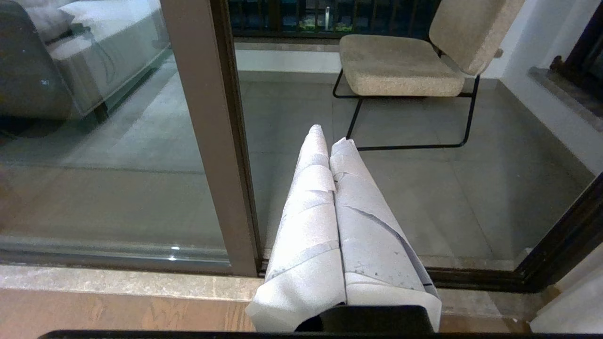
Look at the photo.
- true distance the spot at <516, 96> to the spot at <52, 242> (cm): 248.6
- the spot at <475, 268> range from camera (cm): 113.5
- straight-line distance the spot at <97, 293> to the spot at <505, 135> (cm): 202.8
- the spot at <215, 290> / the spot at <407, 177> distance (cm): 99.2
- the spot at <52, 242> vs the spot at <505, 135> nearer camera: spot at <52, 242>
